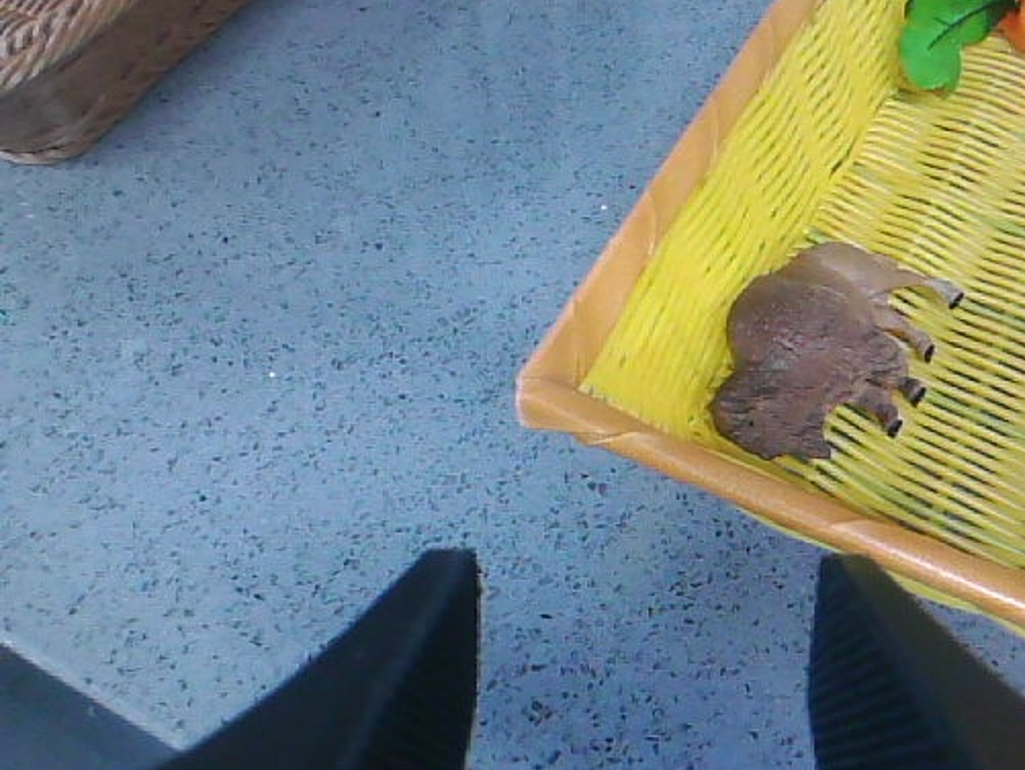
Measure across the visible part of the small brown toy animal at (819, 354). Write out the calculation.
Actual size: about 6.0 cm
Edges: (729, 318), (921, 395)
Size in the image = sqrt((921 - 729)^2 + (395 - 318)^2) = 207 px
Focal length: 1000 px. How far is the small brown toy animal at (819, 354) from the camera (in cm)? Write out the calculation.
Distance = focal length * actual size / size in the image = 1000 * 6.0 / 207 = 29.0 cm
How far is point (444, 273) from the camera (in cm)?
36.0
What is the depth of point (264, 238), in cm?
36.8
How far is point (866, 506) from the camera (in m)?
0.29
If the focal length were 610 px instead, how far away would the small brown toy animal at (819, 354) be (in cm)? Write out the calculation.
Distance = focal length * actual size / size in the image = 610 * 6.0 / 207 = 17.7 cm
